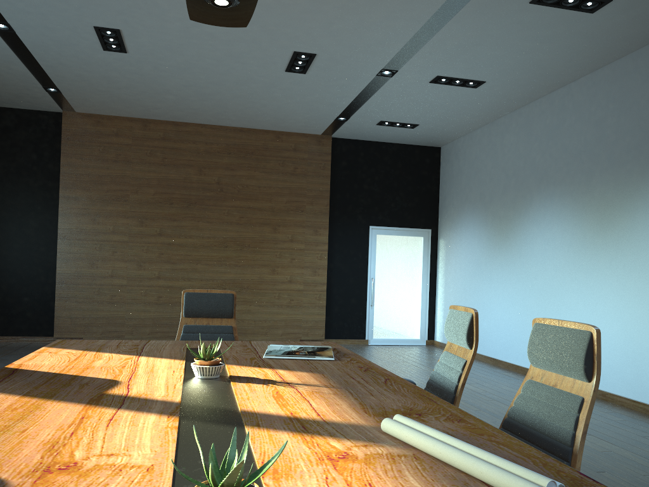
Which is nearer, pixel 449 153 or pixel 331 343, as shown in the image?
pixel 331 343

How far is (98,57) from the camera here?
6597mm

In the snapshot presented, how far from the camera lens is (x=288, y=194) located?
978cm

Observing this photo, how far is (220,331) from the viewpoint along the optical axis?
162 inches

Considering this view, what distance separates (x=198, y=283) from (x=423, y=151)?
15.6 feet

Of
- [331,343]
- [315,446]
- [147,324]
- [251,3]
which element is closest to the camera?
[315,446]

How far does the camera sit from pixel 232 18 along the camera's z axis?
2.87 m

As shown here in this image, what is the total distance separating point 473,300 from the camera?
9.10 meters

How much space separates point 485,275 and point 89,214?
251 inches

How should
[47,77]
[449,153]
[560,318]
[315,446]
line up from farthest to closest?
[449,153]
[47,77]
[560,318]
[315,446]

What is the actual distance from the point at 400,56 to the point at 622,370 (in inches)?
163

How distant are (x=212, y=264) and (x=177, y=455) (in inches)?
323

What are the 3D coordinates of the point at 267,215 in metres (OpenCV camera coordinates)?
(-0.98, -0.92, 9.70)

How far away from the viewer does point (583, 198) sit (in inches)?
259

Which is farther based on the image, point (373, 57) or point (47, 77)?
point (47, 77)

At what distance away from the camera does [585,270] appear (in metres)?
6.50

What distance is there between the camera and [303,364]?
2.91m

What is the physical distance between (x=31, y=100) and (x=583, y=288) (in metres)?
8.15

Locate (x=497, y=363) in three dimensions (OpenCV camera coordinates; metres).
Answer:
(2.54, 1.38, 8.26)

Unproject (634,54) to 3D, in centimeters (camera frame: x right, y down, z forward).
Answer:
(325, -226, 589)

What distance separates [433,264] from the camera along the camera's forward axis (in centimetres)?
1049

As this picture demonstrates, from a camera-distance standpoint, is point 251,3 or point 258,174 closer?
point 251,3

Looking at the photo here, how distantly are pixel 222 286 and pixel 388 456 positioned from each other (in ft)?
27.2
